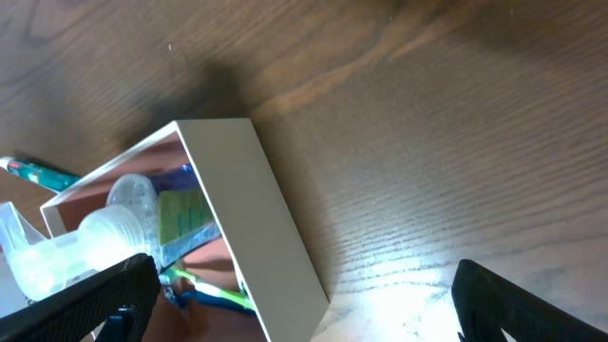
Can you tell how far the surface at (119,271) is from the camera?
Depth: 7.8 cm.

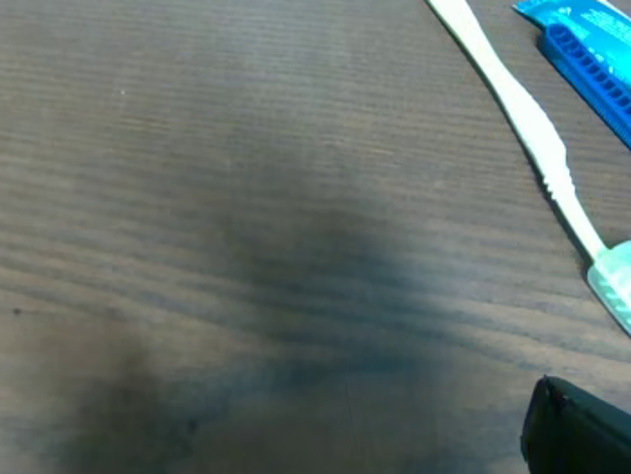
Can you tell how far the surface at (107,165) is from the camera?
Depth: 21.2 cm.

